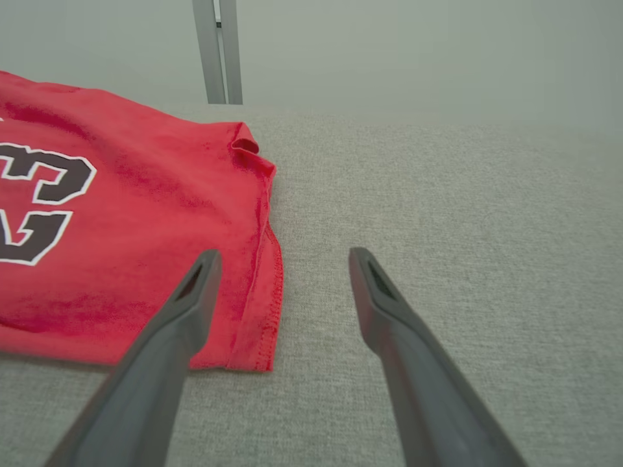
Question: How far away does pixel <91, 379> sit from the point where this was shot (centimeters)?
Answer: Its depth is about 13.1 centimeters.

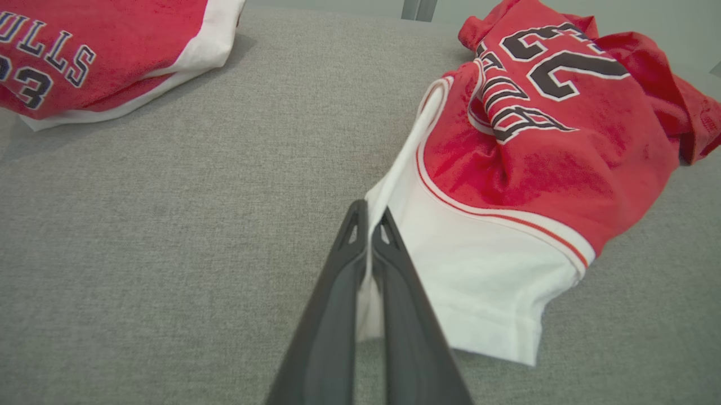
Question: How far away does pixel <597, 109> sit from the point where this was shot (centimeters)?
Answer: Its depth is about 18.7 centimeters.

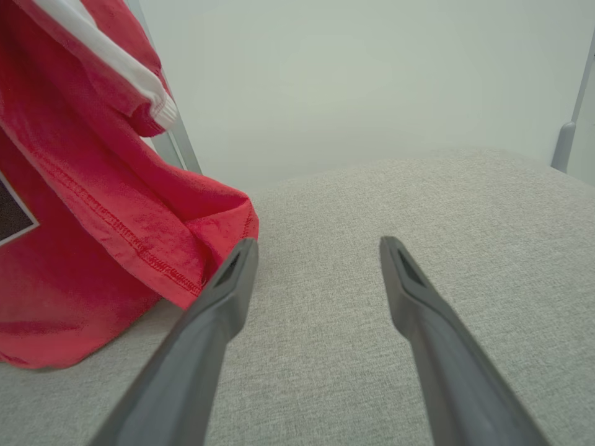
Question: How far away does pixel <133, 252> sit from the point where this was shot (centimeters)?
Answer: Its depth is about 18.6 centimeters.

